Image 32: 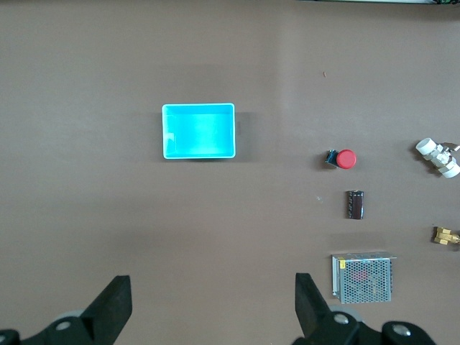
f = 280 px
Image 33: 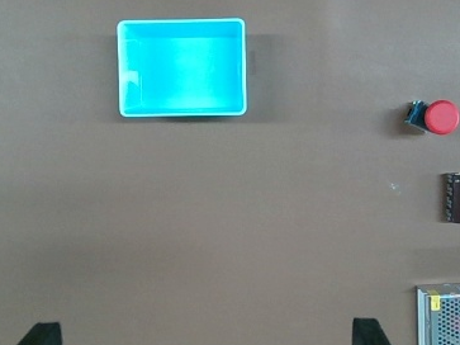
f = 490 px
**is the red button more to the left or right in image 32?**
right

